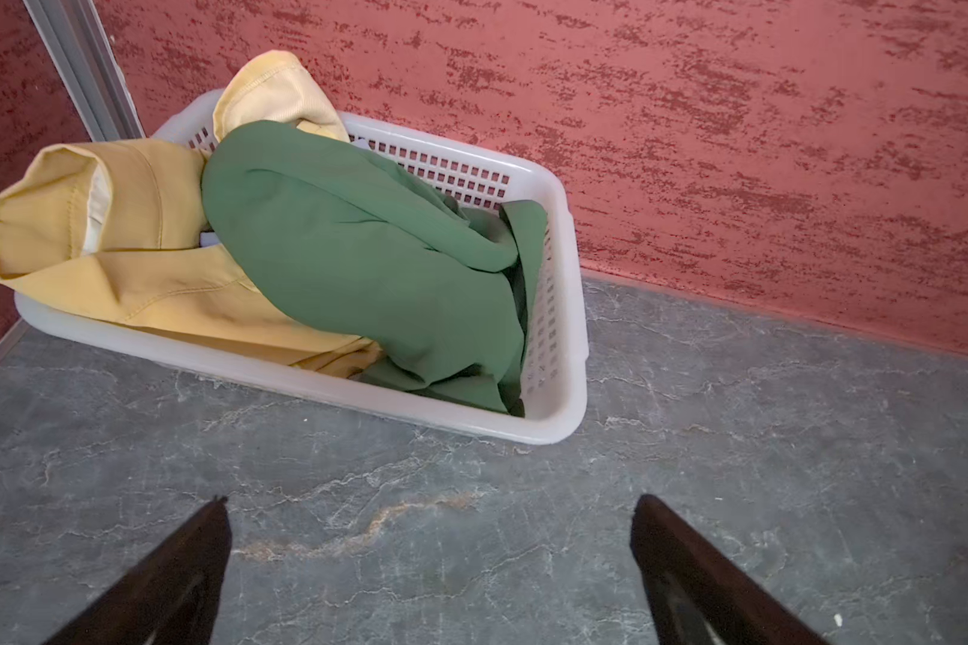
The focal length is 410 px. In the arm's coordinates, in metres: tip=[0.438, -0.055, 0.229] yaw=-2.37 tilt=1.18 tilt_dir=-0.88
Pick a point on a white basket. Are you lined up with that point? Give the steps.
White basket: at (485, 178)
Going straight down, the gripper lands at: (367, 605)
Gap right in the image: about 0.079 m
Gap up in the image: about 0.315 m
Image right, in the arm's axes = (cos(yaw), sin(yaw)) = (cos(-2.37), sin(-2.37)) = (-0.717, -0.697)
Image up, in the arm's axes = (-sin(yaw), cos(yaw)) = (0.697, -0.717)
Move = gap right * image right + gap up * image up = 0.079 * (-0.717, -0.697) + 0.315 * (0.697, -0.717) = (0.163, -0.281) m
Target = tip + move = (0.438, -0.055) + (0.163, -0.281) = (0.601, -0.336) m
Distance to move = sqrt(0.163^2 + (-0.281)^2) = 0.325 m
Lined up (within 0.02 m)? 0.325 >= 0.02, so no
